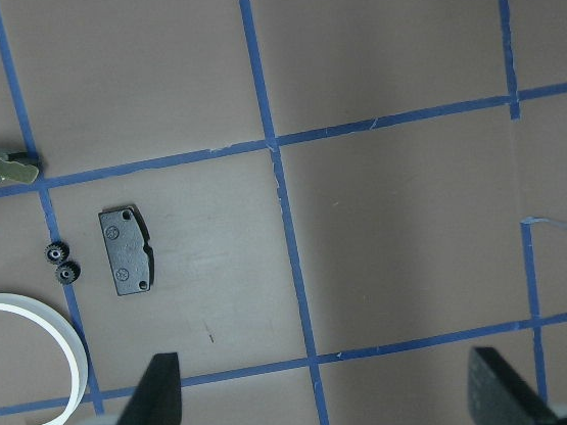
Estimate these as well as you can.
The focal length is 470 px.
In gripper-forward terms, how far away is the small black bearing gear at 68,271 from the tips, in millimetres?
322
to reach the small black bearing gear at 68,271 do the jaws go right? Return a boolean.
false
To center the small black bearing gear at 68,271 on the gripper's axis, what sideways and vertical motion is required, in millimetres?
left by 237 and down by 63
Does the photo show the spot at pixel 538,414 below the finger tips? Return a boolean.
true
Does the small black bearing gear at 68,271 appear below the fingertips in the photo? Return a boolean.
false
